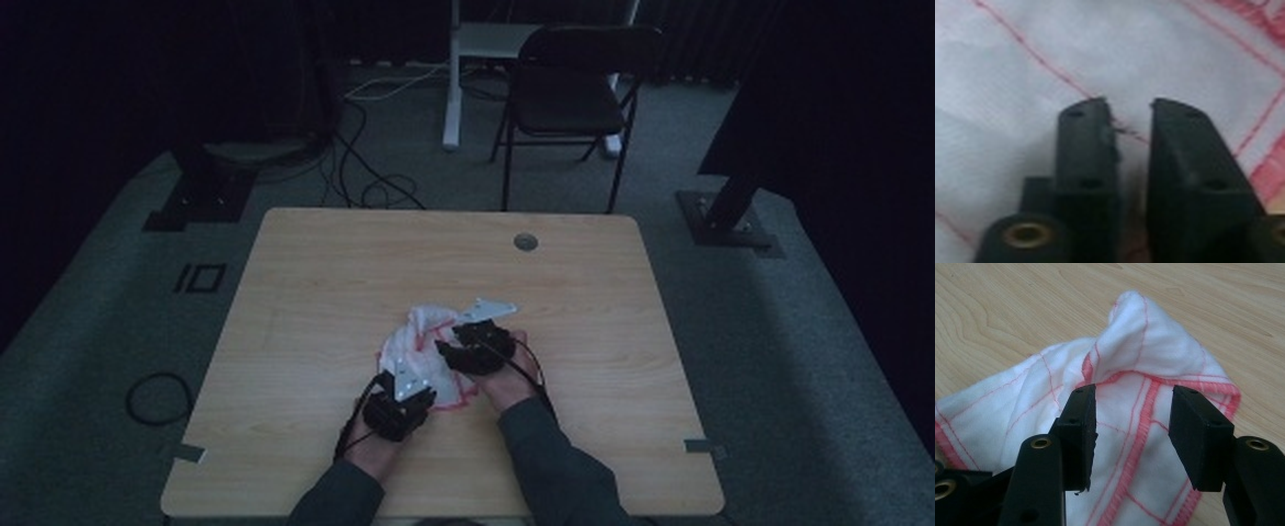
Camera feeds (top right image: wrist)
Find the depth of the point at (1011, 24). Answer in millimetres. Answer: Depth: 101 millimetres.
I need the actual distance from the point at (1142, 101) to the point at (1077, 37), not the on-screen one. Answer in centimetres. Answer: Around 1.7 centimetres.
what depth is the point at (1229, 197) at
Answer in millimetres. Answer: Its depth is about 75 millimetres.
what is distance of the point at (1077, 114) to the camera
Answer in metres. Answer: Around 0.095 metres.
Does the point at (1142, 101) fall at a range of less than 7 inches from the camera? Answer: Yes
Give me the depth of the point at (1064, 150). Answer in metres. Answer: Depth: 0.085 metres.
